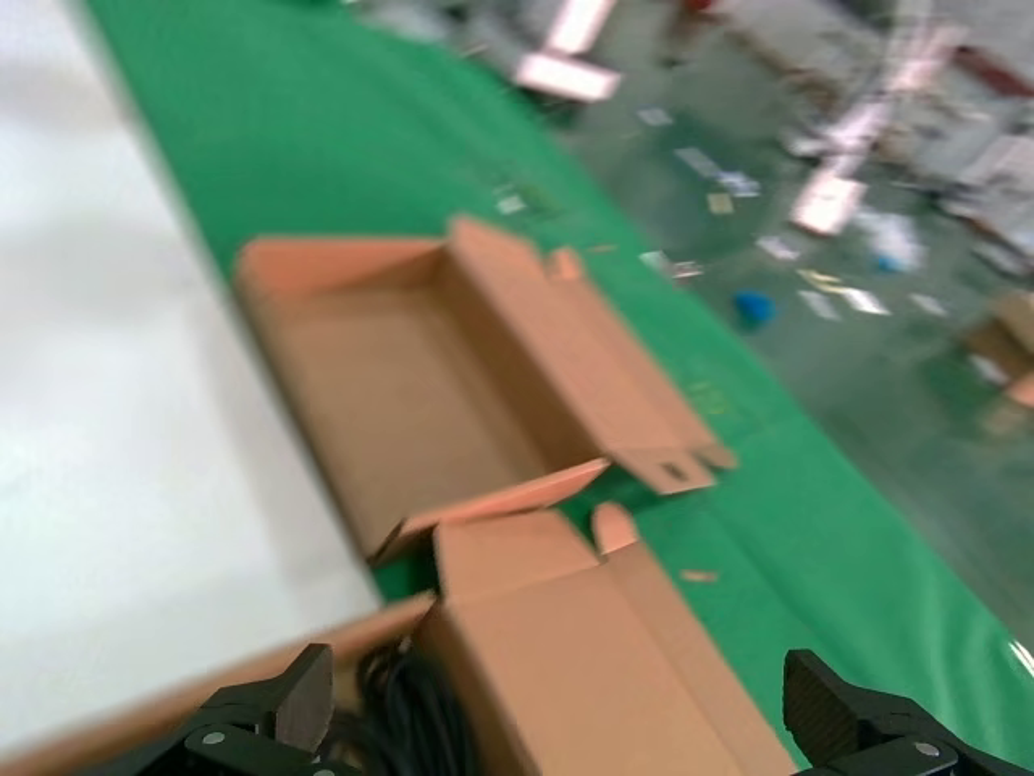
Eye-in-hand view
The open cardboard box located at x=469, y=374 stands 0.05m high.
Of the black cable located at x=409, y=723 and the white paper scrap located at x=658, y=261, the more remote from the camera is the white paper scrap.
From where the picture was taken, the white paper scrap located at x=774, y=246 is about 3.39m away.
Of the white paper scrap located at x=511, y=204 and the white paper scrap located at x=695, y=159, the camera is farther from the white paper scrap located at x=695, y=159.
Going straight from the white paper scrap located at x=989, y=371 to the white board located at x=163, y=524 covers 4.35m.
